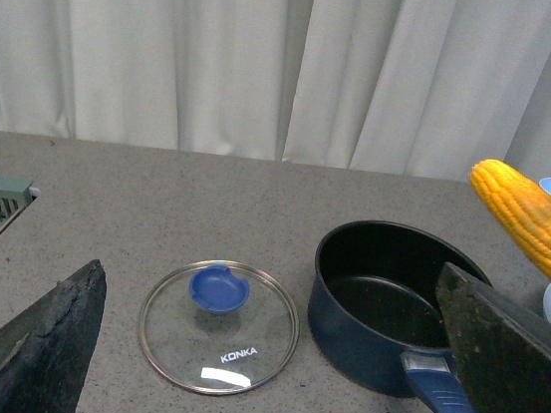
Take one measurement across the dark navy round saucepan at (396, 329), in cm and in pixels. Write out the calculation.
True span ≈ 17.6 cm
Endpoints: (393, 395), (401, 224)
Apparent span = √((401 - 393)² + (395 - 224)²) = 171 px
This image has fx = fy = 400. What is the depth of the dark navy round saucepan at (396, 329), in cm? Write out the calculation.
Depth = focal length × true span / apparent span = 400 × 17.6 / 171 = 41.2 cm
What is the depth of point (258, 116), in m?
0.696
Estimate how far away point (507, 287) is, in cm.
50.7
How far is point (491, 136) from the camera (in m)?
0.677
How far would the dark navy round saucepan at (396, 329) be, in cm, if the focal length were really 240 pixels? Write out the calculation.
Depth = focal length × true span / apparent span = 240 × 17.6 / 171 = 24.7 cm
